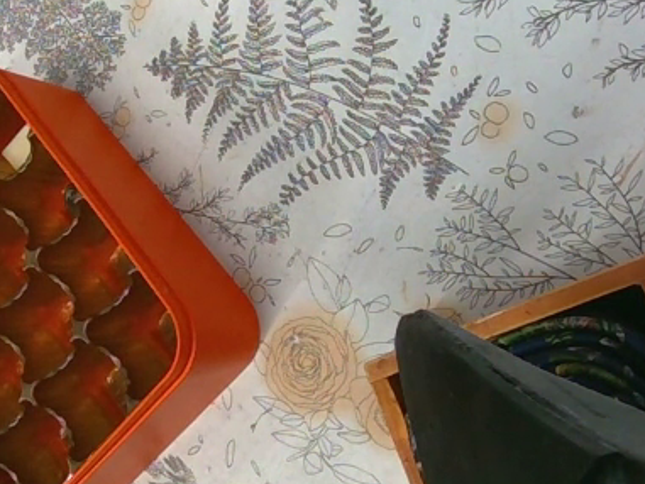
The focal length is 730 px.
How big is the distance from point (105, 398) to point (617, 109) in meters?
0.233

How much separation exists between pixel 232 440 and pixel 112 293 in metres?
0.086

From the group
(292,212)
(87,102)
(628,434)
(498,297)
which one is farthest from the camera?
(87,102)

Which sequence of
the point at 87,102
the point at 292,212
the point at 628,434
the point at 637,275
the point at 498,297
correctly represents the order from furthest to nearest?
the point at 87,102 > the point at 292,212 > the point at 498,297 > the point at 637,275 > the point at 628,434

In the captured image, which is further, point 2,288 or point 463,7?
point 2,288

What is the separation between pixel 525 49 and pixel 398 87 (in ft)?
0.159

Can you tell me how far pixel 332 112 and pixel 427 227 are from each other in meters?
0.063

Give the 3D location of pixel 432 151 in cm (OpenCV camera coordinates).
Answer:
(4.2, -3.6, 29.9)

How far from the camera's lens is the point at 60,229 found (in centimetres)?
32.9

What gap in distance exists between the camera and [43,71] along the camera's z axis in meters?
0.383

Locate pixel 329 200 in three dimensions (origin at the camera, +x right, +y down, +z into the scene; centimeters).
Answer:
(0.2, -1.8, 31.6)

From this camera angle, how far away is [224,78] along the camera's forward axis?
13.29 inches

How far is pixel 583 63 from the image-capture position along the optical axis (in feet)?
0.916

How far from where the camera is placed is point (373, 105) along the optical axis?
1.015 feet

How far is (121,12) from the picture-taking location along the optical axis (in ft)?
1.189

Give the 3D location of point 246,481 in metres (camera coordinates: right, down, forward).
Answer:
(-0.035, 0.107, 0.327)

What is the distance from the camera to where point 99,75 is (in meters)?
0.368

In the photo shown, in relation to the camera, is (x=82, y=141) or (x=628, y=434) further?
(x=82, y=141)

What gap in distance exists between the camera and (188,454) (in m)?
0.339

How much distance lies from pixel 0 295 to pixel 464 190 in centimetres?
21.9

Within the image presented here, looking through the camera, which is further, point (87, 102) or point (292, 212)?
point (87, 102)

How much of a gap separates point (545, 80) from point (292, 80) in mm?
103

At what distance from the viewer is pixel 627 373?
0.219 metres
